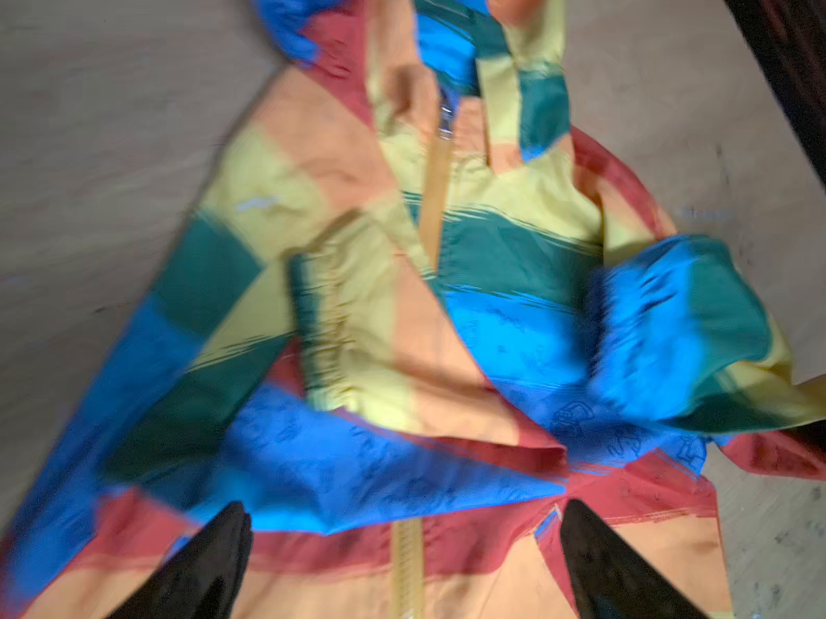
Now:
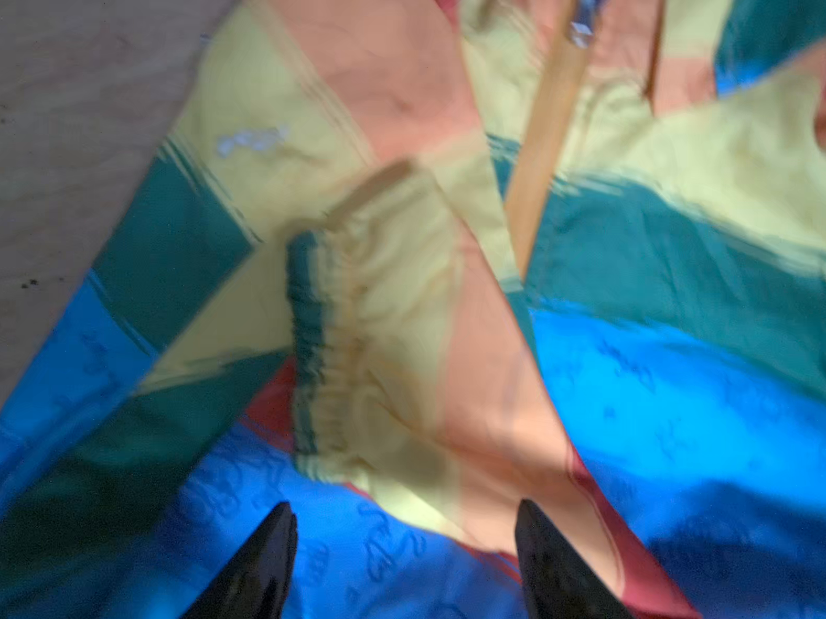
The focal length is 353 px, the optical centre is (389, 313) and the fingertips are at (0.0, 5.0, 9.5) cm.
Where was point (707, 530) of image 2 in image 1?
[570, 413]
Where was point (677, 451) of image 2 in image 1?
[545, 368]
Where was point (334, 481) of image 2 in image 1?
[334, 408]
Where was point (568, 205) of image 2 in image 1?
[456, 227]
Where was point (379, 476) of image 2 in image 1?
[366, 394]
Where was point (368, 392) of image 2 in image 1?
[350, 347]
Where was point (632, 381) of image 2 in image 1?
[510, 327]
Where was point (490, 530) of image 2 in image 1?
[439, 422]
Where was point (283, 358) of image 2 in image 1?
[289, 338]
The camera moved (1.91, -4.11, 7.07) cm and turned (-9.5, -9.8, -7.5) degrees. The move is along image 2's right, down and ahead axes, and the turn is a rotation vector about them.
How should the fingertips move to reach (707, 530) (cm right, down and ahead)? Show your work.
Match in image 1: (570, 413)
Lens distortion: small
With the camera's turn undone = (570, 413) rotated by (9.5, 9.8, 7.5) degrees = (632, 387)
Disparity in y = 387 - 530 = -143 px
Pixels from centre = 387 - 313 = 74 px
Depth = (focal length × move down - pixels from centre × move ahead) / disparity = (353 × (-4.11) - 74 × 7.07) / (-143) = (-1450.83 - 523.18) / (-143) = -1974.01 / (-143) = 13.8 cm
Right of the camera ≈ 12.5 cm
Down from the camera ≈ 8.0 cm
From the fingertips = (right, down, depth) - fingertips = (12.5, 8.0, 13.8) - (0.0, 5.0, 9.5) = (12.5, 3.0, 4.3) cm
Between the fingers? no
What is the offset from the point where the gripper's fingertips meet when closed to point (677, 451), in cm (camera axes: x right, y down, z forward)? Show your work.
Match in image 1: (545, 368)
Lens distortion: small
With the camera's turn undone = (545, 368) rotated by (9.5, 9.8, 7.5) degrees = (614, 337)
Disparity in y = 337 - 451 = -114 px
Pixels from centre = 337 - 313 = 24 px
Depth = (focal length × move down - pixels from centre × move ahead) / disparity = (353 × (-4.11) - 24 × 7.07) / (-114) = (-1450.83 - 169.68) / (-114) = -1620.51 / (-114) = 14.2 cm
Right of the camera ≈ 11.6 cm
Down from the camera ≈ 5.2 cm
From the fingertips = (right, down, depth) - fingertips = (11.6, 5.2, 14.2) - (0.0, 5.0, 9.5) = (11.6, 0.2, 4.7) cm
Between the fingers? no
